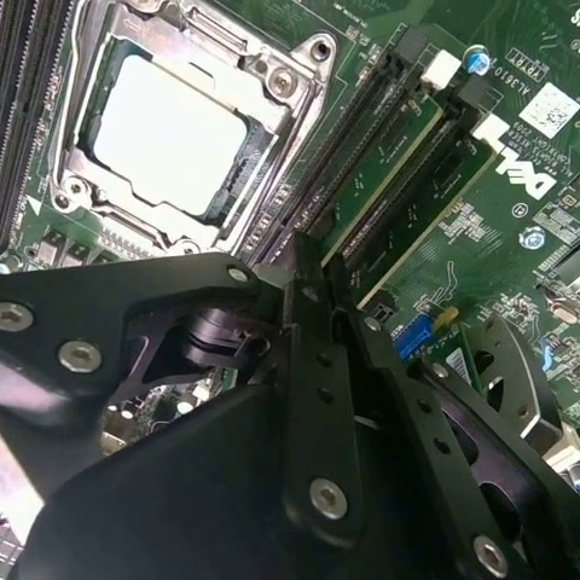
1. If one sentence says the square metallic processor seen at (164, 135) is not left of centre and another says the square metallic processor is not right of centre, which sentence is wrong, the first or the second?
The first.
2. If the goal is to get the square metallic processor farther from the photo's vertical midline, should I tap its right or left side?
Right.
